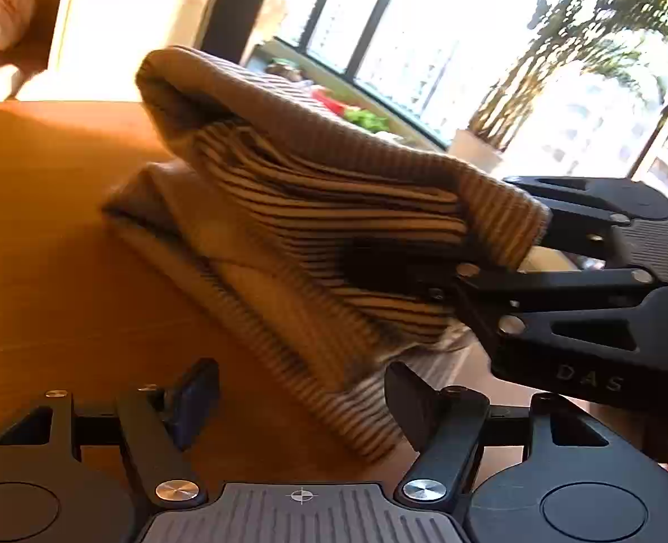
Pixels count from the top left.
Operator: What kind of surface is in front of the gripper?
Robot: It is a smooth, orange-brown wooden surface.
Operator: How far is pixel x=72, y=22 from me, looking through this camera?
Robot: 449 millimetres.
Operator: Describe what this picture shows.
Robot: A black gripper holds a folded striped cloth over a wooden surface, with a leafy plant and bright windows in the background.
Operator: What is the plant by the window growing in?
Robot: A white pot
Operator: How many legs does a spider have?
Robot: Eight legs
